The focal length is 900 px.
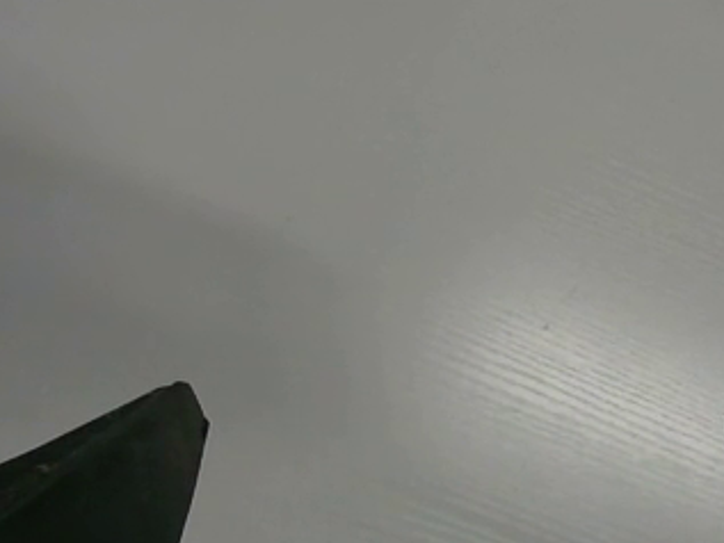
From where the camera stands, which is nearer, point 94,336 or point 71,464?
point 71,464

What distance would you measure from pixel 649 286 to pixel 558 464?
88mm

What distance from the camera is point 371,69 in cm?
37.7

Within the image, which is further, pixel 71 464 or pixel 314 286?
pixel 314 286

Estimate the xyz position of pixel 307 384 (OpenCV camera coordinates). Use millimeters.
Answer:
(-21, 47, 374)

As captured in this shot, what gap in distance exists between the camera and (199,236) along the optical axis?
37.3cm

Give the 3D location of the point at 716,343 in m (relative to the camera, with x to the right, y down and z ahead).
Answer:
(0.159, 0.032, 0.384)

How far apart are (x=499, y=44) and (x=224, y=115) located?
118 millimetres

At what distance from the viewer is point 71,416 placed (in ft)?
1.210

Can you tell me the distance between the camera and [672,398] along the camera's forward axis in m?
0.383

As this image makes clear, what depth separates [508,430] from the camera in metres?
0.379

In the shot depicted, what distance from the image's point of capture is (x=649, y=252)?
0.383 metres

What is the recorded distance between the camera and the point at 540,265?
380 mm

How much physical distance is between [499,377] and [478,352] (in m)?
0.014

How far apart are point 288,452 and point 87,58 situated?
0.175m

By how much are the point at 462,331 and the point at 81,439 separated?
0.876 feet

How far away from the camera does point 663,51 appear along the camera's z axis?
1.262 ft

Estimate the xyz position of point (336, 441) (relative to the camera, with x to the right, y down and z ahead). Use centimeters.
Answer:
(-1.0, 7.0, 37.5)

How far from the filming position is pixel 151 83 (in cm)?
37.3

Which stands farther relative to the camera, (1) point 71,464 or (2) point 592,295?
(2) point 592,295

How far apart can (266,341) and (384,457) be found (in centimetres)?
6.9
